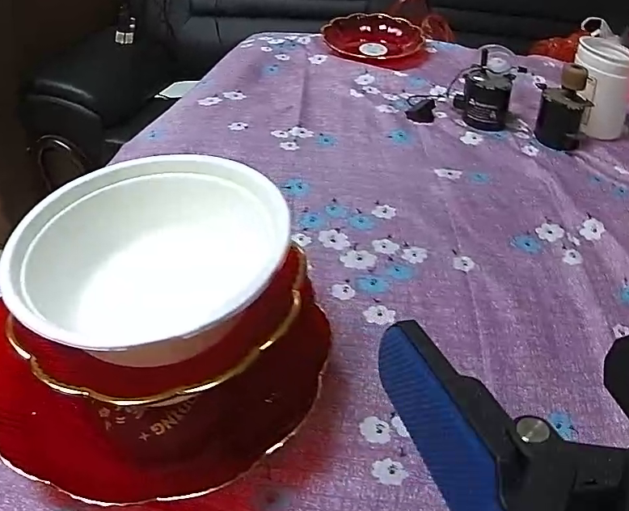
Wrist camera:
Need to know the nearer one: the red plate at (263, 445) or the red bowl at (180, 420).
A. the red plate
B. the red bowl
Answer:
A. the red plate
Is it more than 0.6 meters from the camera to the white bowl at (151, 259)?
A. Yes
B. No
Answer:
B. No
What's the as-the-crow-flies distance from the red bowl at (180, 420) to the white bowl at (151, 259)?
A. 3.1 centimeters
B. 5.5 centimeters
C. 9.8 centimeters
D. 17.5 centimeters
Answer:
C. 9.8 centimeters
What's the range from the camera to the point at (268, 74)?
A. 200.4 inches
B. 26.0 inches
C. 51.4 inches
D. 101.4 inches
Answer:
B. 26.0 inches
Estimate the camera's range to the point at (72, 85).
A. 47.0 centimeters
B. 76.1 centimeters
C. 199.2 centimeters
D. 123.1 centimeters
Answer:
D. 123.1 centimeters
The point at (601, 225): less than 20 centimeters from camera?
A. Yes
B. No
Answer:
B. No
